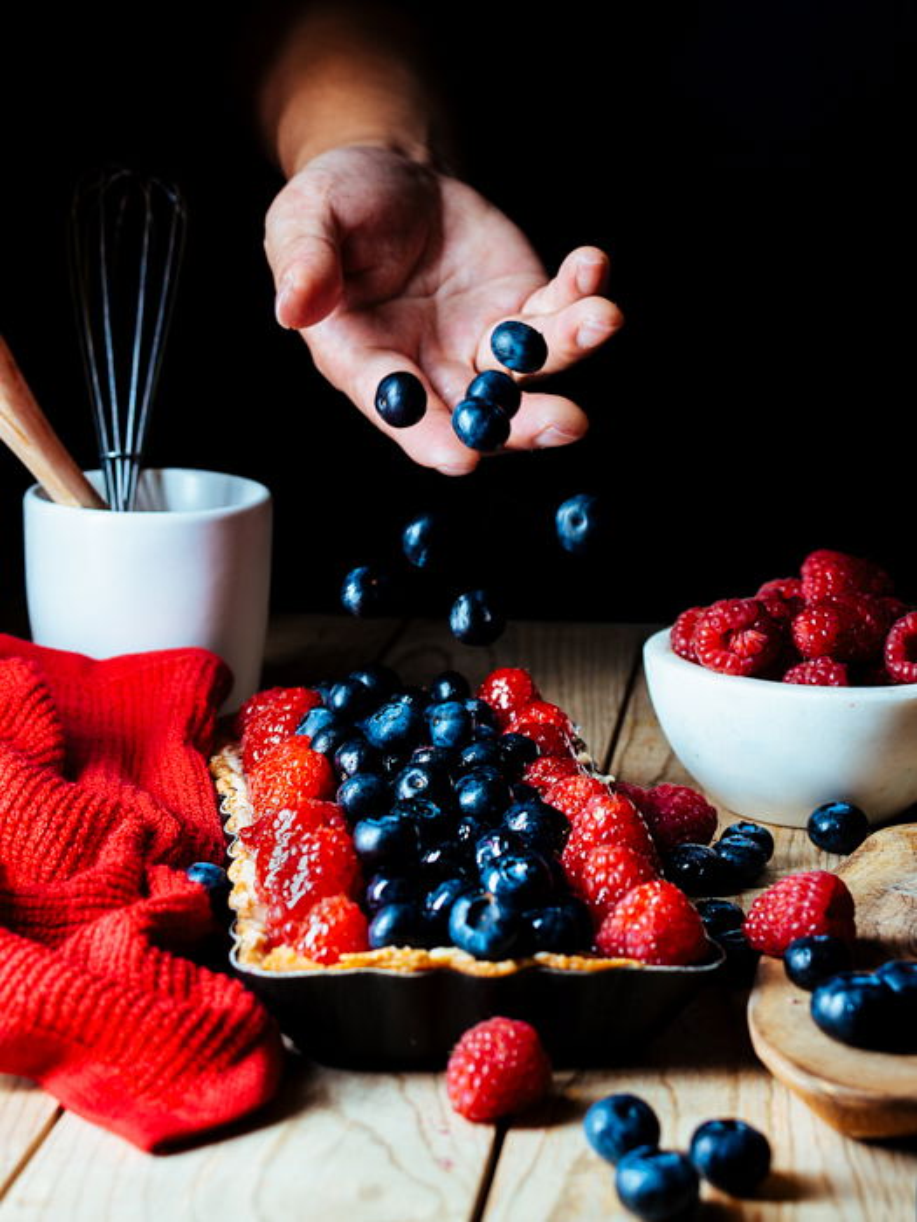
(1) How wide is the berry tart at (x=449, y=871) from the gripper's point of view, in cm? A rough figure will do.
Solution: 11
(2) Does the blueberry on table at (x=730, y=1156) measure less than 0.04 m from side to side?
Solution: Yep.
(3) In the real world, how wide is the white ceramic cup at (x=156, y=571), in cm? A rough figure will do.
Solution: 7
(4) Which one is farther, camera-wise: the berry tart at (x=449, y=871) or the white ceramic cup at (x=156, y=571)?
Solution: white ceramic cup
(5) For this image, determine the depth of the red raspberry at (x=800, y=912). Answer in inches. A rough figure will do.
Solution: 19
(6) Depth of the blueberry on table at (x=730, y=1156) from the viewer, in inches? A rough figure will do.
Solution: 17
